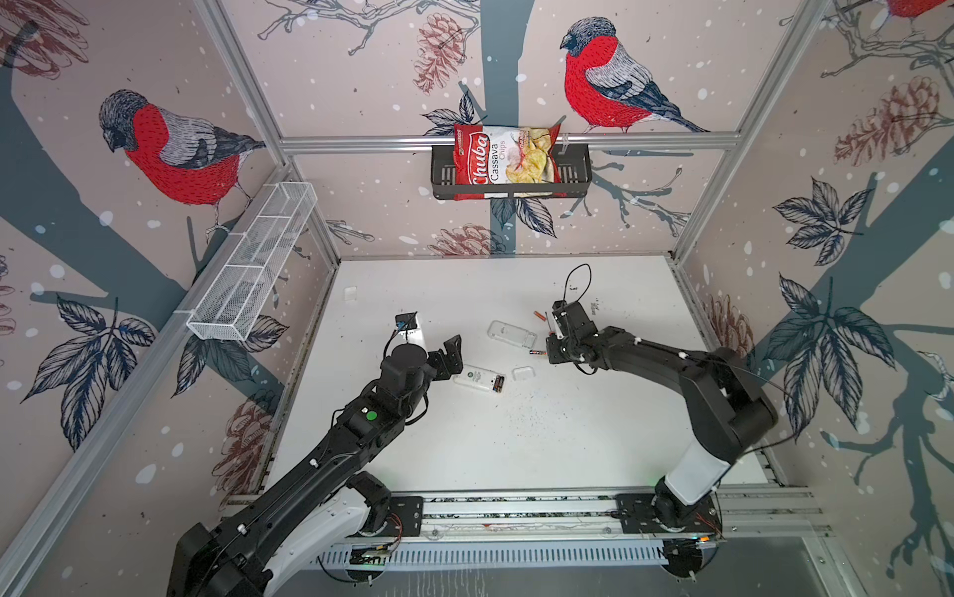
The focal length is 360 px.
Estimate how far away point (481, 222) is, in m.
1.193
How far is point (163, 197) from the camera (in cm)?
64.4
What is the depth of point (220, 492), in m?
0.744
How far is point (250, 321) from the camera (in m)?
0.693
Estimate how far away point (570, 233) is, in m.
1.218
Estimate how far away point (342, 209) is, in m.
1.142
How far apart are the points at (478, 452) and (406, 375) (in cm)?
37.4
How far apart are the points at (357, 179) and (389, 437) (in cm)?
77.7
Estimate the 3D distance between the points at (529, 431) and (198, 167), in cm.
90.0
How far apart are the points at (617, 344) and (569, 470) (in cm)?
36.1
